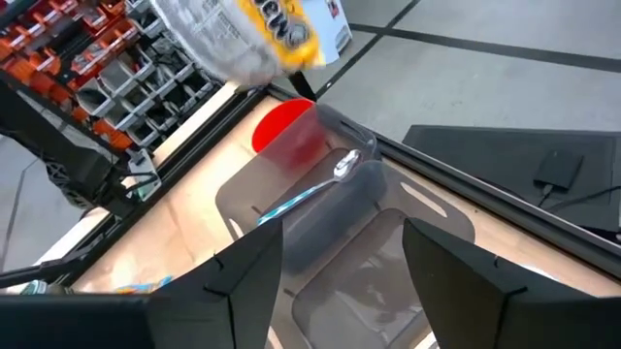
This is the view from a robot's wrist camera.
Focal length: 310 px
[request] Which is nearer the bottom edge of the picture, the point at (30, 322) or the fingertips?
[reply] the point at (30, 322)
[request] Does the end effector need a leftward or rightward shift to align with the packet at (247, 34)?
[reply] left
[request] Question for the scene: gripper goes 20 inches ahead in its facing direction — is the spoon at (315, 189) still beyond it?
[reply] no
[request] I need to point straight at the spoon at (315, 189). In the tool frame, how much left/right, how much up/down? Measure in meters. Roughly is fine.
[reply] left 0.01 meters and down 0.12 meters
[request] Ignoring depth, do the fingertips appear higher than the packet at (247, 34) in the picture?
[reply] no
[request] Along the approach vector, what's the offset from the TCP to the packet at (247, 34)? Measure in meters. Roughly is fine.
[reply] 0.09 meters
